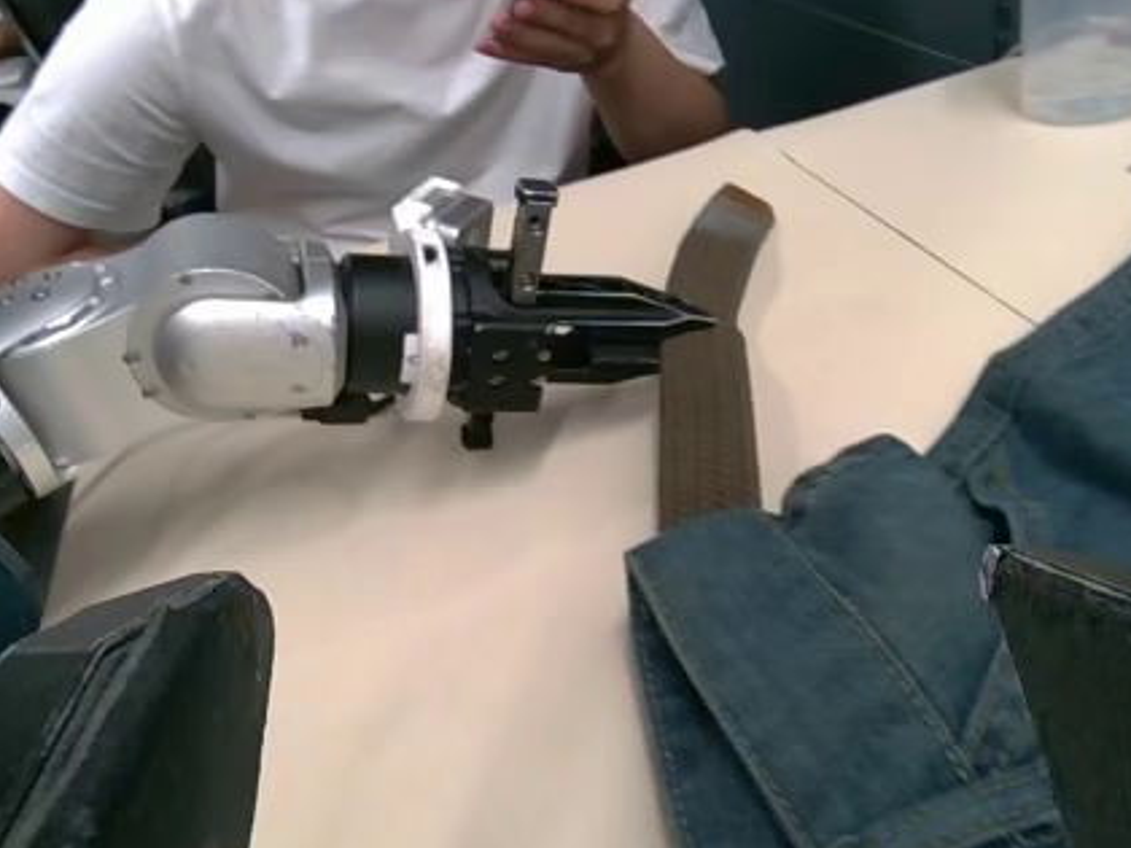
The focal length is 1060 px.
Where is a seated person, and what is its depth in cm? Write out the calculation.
Pixel: (356, 60)
Edges: (26, 96), (700, 2)
Span in the image = √((700 - 26)² + (96 - 2)²) = 681 px
True span ≈ 50.1 cm
Depth = focal length · true span / span in the image = 1060 · 50.1 / 681 = 78.0 cm
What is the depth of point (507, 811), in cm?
27.6
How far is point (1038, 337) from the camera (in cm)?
36.1
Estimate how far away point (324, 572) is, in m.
0.38
